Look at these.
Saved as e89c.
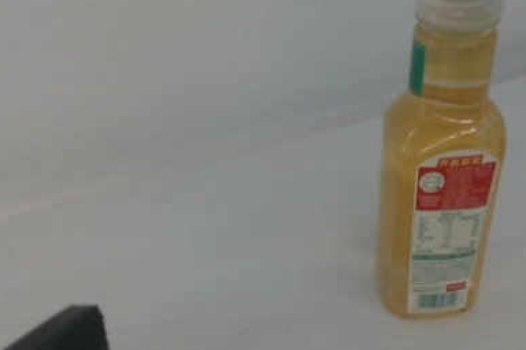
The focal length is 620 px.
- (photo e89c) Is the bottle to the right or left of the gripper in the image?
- right
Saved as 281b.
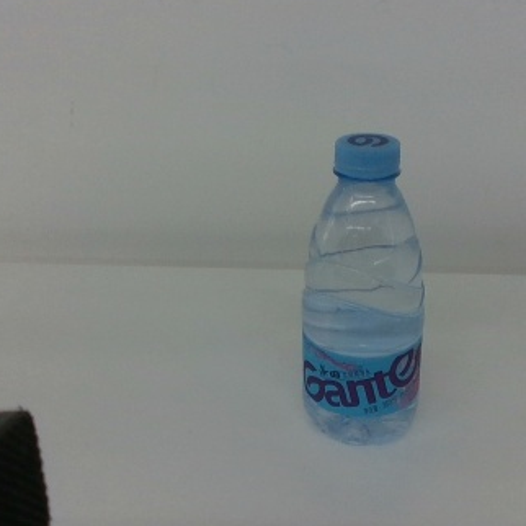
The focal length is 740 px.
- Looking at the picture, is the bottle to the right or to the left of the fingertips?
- right
